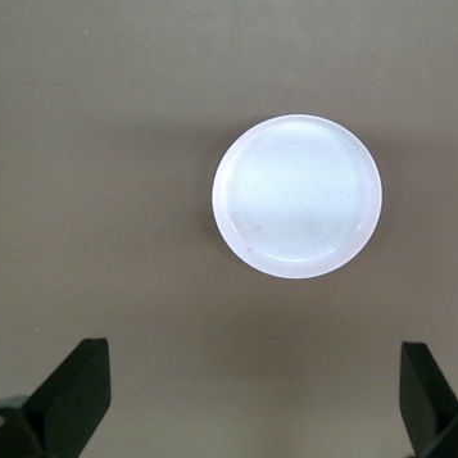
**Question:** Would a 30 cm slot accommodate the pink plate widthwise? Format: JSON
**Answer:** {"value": true}

